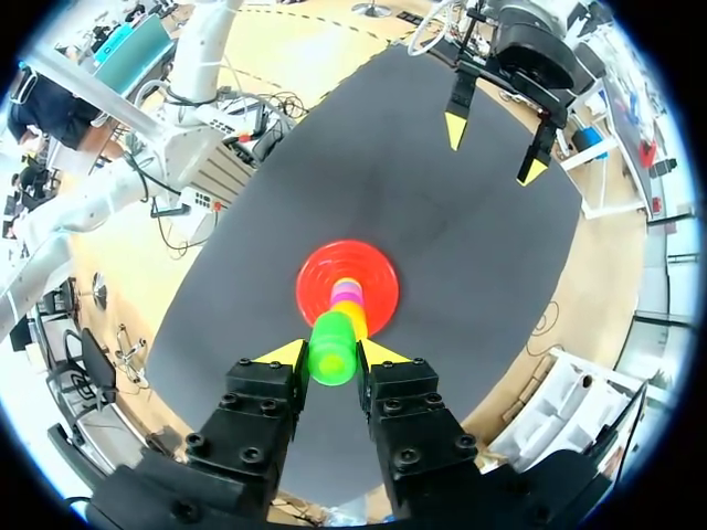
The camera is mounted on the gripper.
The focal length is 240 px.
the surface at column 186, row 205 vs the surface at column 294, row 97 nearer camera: The surface at column 186, row 205
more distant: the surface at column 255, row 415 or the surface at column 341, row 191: The surface at column 341, row 191
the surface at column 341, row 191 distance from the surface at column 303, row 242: 11 centimetres
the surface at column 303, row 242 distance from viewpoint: 41 centimetres
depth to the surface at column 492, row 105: 37 centimetres
